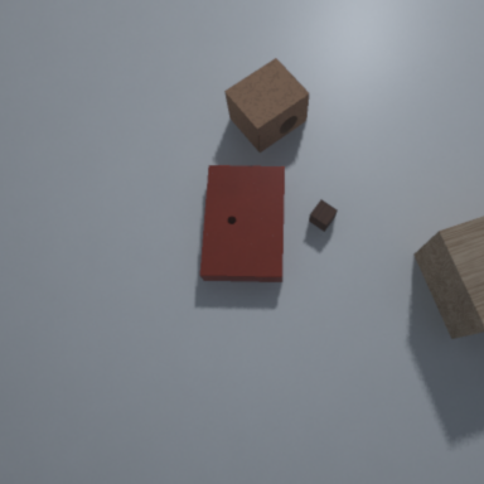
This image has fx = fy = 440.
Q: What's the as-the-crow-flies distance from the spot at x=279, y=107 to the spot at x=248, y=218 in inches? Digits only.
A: 5
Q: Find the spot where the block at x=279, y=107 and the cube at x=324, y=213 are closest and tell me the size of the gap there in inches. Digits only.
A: 4
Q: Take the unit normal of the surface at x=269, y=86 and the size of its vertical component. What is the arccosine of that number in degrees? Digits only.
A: 0
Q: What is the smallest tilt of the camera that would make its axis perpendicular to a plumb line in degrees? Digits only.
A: 72
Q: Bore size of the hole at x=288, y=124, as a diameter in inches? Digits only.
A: 1
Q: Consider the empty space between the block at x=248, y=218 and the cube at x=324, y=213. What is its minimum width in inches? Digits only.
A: 1
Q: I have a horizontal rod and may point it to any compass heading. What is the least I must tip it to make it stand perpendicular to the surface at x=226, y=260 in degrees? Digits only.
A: 90
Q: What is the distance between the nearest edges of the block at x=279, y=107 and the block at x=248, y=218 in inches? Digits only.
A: 1
